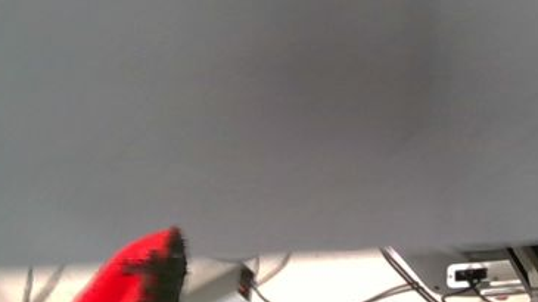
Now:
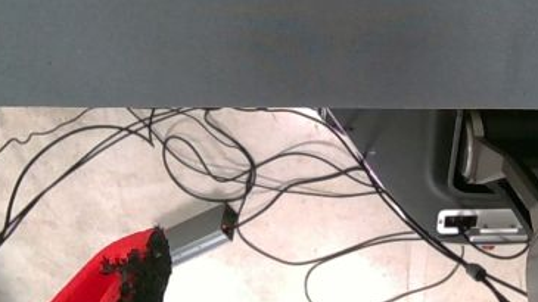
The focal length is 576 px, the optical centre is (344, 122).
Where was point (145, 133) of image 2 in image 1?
hidden
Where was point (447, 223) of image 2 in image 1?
[457, 277]
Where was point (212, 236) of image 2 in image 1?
[230, 298]
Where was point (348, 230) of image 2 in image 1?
[366, 281]
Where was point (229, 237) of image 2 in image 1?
[247, 299]
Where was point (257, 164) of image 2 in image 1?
hidden
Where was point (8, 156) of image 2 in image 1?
hidden
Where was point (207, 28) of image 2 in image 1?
[155, 207]
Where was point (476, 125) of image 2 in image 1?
hidden
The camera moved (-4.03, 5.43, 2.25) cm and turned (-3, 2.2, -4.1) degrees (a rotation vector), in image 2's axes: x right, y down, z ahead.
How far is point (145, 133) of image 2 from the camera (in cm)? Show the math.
Same point in image 1: hidden, so can't triangulate
Depth ≈ 121.4 cm
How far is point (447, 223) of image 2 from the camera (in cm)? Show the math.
Same point in image 1: (457, 277)
Lens distortion: small
With the camera's turn undone = (457, 277) rotated by (3, -2.2, 4.1) degrees = (423, 251)
Shift in y = 251 − 223 = 28 px
Pixels from centre = 251 − 122 = 129 px
Depth = (focal length × move down − pixels from centre × move ahead) / shift = (576 × 5.43 − 129 × 2.25) / 28 = (3127.68 − 290.25) / 28 = 2837.43 / 28 = 101.3 cm
